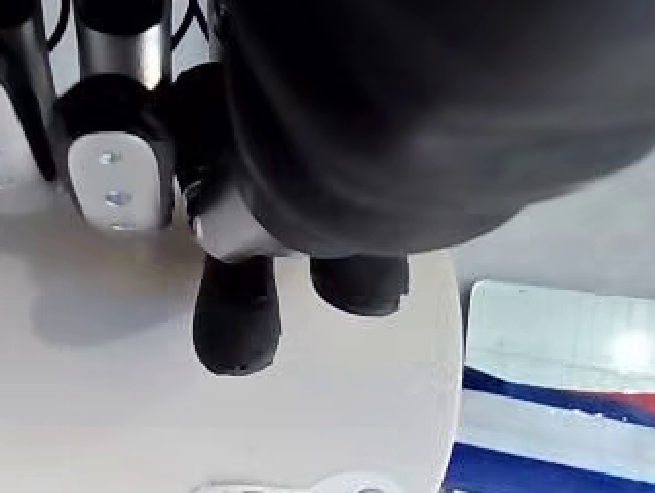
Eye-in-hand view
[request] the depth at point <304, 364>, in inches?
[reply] about 5.1 in
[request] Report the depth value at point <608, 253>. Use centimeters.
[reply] about 48.0 cm
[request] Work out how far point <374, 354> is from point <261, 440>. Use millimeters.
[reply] about 30 mm
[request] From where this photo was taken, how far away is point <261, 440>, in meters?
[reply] about 0.127 m
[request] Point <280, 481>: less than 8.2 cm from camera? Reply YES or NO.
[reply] NO
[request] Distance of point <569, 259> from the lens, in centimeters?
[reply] about 47.4 cm
